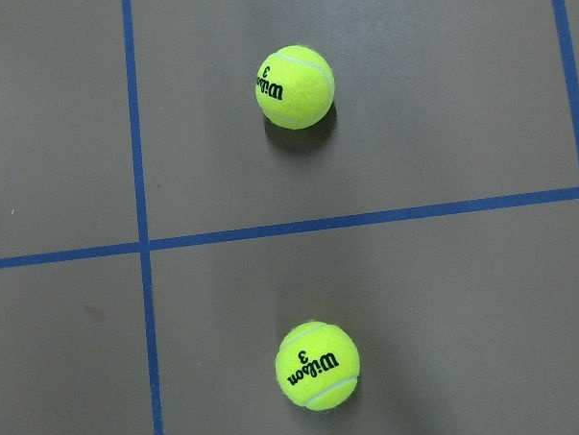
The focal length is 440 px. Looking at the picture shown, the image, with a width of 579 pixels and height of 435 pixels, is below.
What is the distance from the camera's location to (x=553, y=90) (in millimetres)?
380

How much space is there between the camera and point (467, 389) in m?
0.38

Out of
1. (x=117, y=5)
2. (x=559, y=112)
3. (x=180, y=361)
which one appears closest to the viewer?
(x=559, y=112)

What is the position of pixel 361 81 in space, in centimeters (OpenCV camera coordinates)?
(6.7, -12.6, 40.8)

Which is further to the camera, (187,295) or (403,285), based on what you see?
(187,295)

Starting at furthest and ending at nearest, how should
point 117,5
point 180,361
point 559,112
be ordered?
point 117,5, point 180,361, point 559,112

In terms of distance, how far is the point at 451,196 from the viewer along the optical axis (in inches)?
15.36

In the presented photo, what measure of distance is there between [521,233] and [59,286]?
44.3 cm

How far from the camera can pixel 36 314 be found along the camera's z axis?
45.4 centimetres

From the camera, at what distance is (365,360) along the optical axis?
0.40 meters

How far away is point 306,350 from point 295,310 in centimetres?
6.7

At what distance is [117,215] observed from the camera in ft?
1.46

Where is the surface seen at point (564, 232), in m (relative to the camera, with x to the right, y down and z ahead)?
(0.232, 0.013, 0.374)

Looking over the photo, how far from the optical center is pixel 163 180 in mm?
437

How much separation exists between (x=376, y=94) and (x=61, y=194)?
331 mm

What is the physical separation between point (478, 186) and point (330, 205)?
130mm

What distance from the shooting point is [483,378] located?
0.38 meters

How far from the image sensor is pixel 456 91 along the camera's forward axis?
0.39 metres

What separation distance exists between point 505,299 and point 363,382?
0.14 m

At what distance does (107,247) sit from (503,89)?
0.40 meters

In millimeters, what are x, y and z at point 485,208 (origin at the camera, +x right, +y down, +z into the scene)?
(170, -8, 385)

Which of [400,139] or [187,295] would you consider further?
[187,295]

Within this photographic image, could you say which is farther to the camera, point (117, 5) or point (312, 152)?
point (117, 5)
